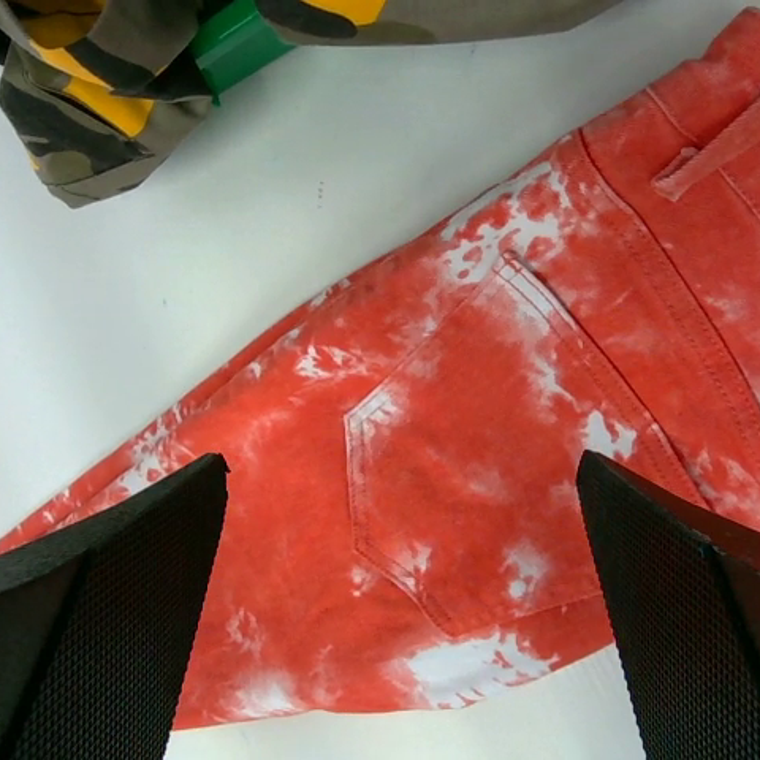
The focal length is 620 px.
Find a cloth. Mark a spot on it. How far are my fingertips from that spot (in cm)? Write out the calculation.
Where the fingertips would meet: at (399, 468), depth ≈ 14.9 cm
Cloth: at (306, 22), depth ≈ 22.9 cm
Forward = object depth - fingertip depth = 22.9 - 14.9 = 8.0 cm
Right of the fingertips ≈ -3.6 cm
Down from the fingertips ≈ -15.4 cm
Total distance = √(forward² + right² + down²) = √(8.0² + (-3.6)² + (-15.4)²) = 17.7 cm
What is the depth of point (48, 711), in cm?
7.7
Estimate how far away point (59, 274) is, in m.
0.442
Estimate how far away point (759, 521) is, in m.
0.229
